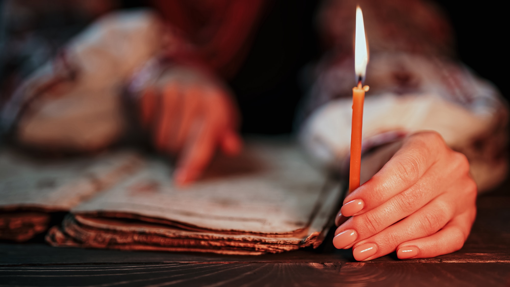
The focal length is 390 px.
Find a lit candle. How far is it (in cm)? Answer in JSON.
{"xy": [358, 99], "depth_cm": 20.7}
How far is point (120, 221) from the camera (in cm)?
28.6
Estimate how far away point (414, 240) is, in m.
0.233
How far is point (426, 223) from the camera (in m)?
0.234
